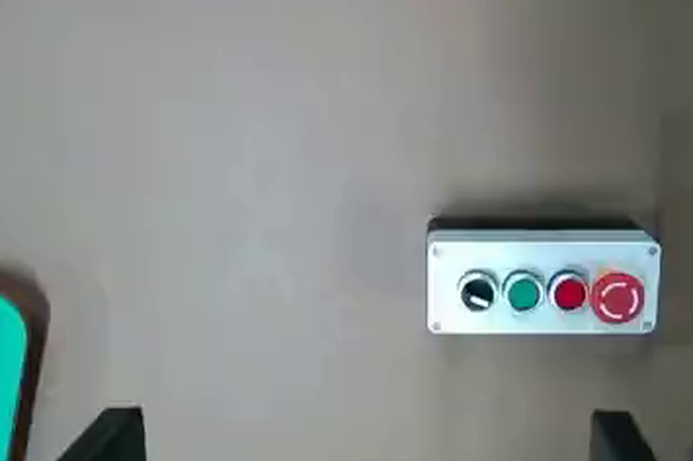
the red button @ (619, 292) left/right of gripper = right
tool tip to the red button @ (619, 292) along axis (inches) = 15
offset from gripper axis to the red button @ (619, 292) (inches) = right 6, then down 3
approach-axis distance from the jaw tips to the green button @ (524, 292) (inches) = 15
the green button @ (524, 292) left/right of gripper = right
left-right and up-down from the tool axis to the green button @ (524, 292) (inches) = right 3, then down 3
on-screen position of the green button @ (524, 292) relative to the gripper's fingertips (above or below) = above
